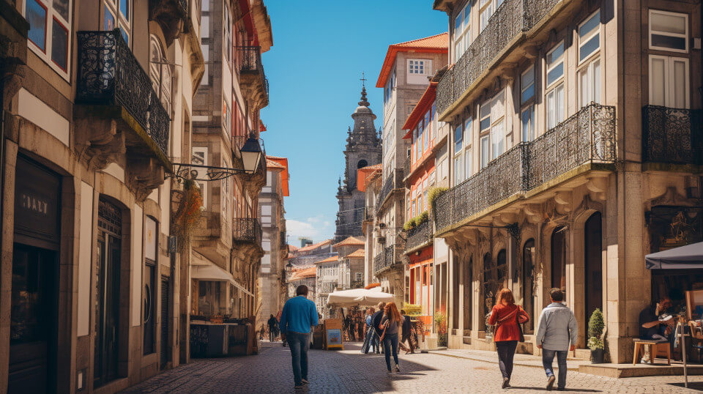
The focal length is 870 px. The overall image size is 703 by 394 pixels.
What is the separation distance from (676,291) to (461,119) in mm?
13533

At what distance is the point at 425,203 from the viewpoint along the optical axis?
40062mm

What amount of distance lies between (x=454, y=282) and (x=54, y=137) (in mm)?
22111

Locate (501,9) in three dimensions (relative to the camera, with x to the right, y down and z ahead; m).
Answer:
(4.00, -4.97, 23.00)

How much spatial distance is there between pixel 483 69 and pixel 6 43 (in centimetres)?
1910

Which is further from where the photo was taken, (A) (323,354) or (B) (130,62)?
(A) (323,354)

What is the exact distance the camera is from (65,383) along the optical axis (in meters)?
10.3

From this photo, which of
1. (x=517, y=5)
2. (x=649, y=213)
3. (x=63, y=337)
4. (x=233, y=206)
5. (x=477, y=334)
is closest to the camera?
(x=63, y=337)

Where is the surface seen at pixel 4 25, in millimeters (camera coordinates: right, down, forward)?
(-2878, -1425, 7184)

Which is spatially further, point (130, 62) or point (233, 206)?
point (233, 206)

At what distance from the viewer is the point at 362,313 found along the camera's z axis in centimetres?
5988

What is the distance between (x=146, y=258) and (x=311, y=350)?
1762 centimetres

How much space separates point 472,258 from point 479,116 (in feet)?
15.5

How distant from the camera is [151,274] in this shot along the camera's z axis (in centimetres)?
1686

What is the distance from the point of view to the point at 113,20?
1291cm

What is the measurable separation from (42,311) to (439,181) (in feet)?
86.6

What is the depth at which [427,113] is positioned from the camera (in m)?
39.6

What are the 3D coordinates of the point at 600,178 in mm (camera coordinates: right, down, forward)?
(4860, -365, 16922)

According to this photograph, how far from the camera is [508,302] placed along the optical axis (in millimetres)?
13391

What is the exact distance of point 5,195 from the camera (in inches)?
318

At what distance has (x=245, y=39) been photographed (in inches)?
1551

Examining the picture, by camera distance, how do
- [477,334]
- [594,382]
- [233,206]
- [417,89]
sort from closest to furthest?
[594,382] < [477,334] < [233,206] < [417,89]
